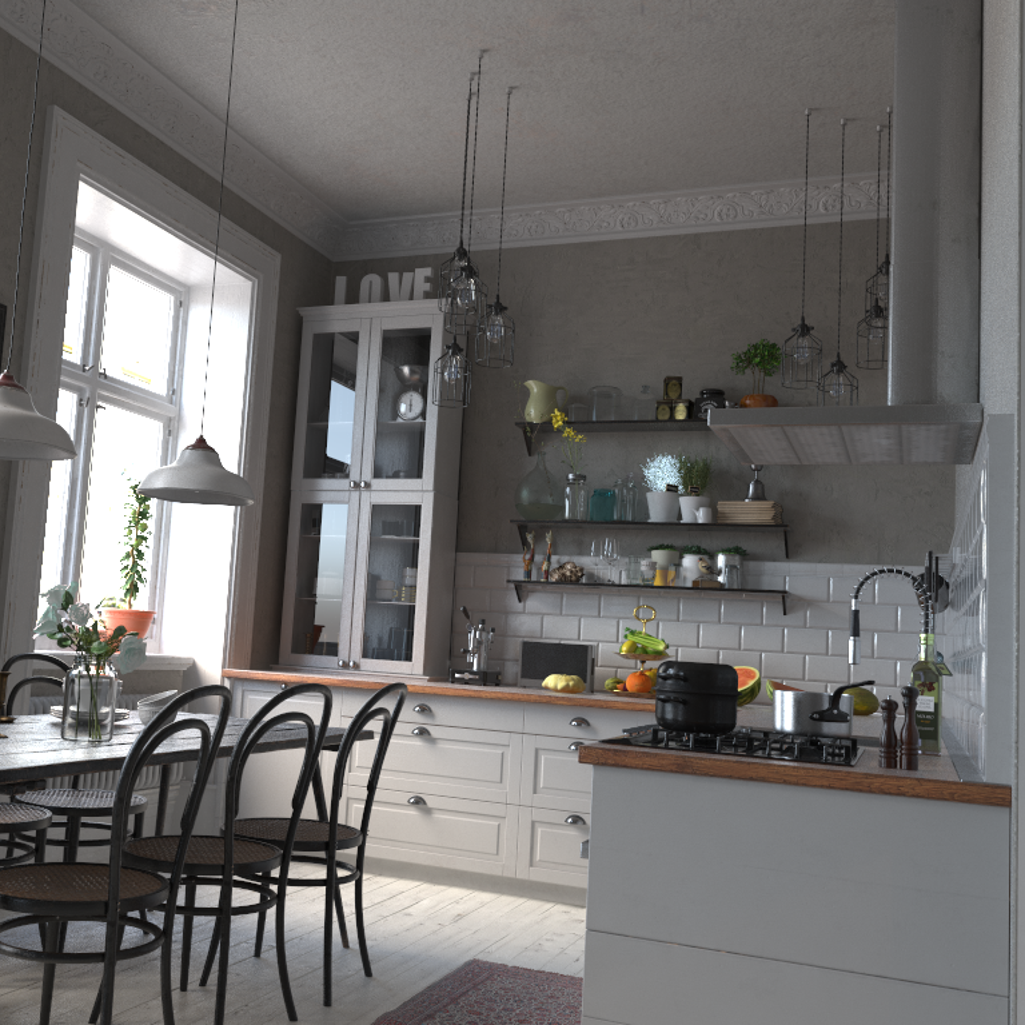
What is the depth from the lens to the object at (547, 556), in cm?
585.2
